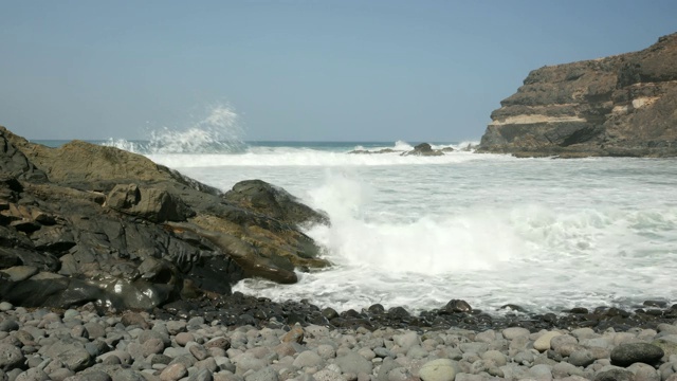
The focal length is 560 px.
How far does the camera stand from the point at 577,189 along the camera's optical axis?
15.8m

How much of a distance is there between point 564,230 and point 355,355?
23.9ft

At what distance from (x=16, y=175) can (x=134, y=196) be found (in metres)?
1.79

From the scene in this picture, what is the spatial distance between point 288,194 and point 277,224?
1.83 m

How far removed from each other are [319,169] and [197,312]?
15482 millimetres

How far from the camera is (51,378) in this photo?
3.59m

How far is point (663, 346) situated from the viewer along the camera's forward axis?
4.01 meters

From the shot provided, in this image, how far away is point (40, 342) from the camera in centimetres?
430

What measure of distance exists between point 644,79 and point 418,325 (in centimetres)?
4991

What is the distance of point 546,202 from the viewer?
43.7ft

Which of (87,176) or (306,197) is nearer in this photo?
(87,176)

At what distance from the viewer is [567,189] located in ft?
51.9

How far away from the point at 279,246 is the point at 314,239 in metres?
1.30

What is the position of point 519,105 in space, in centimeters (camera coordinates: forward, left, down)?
(5975, -1925, -904)

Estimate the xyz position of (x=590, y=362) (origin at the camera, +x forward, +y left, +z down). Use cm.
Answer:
(400, -179, 122)

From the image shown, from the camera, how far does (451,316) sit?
6074 millimetres

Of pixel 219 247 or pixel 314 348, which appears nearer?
pixel 314 348

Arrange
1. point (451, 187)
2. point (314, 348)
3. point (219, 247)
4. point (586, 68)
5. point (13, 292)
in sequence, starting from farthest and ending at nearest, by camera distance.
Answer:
point (586, 68) > point (451, 187) > point (219, 247) > point (13, 292) > point (314, 348)

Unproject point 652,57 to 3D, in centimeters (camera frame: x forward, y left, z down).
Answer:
(4797, -2672, -1131)

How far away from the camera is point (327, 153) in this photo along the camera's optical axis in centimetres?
3428

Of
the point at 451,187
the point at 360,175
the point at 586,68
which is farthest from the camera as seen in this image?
the point at 586,68

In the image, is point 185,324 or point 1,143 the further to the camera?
point 1,143

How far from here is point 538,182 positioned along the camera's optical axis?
1833cm
